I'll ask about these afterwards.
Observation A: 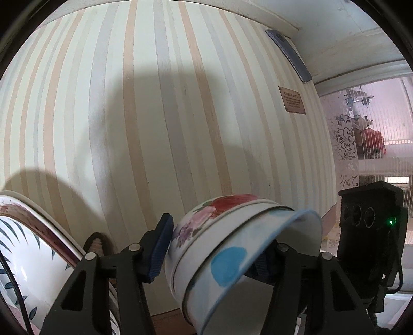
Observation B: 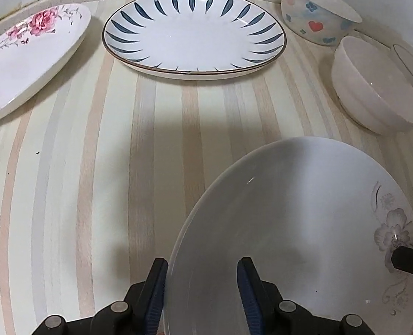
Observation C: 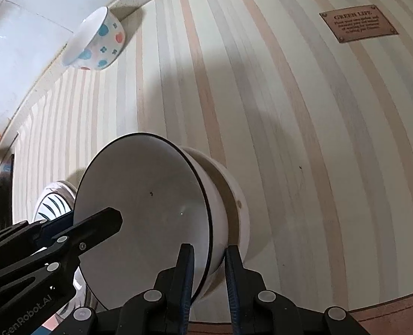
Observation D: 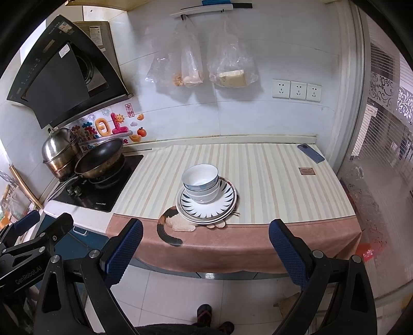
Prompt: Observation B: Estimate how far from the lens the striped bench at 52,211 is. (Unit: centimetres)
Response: 13 centimetres.

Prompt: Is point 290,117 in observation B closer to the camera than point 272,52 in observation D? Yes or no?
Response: Yes.

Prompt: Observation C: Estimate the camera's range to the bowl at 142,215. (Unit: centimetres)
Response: 18 centimetres.

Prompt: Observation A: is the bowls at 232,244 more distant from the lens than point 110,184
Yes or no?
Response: No.

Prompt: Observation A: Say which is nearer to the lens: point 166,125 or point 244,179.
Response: Point 166,125.

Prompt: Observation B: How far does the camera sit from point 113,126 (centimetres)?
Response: 16 centimetres.

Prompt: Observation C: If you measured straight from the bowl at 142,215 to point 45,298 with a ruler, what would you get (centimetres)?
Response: 11 centimetres.

